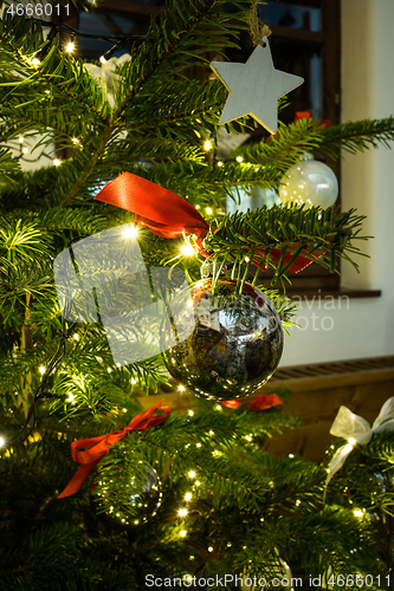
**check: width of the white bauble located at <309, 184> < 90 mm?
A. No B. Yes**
B.

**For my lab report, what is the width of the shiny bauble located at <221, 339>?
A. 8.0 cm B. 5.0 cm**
A.

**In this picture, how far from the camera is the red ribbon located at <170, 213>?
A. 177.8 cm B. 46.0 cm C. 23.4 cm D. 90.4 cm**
B.

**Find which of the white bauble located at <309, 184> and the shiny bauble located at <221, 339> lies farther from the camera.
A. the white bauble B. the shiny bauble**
A.

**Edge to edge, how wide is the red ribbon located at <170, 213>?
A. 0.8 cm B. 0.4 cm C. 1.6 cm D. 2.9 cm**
D.

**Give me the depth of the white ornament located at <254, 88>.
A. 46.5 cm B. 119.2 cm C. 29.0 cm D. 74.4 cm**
A.

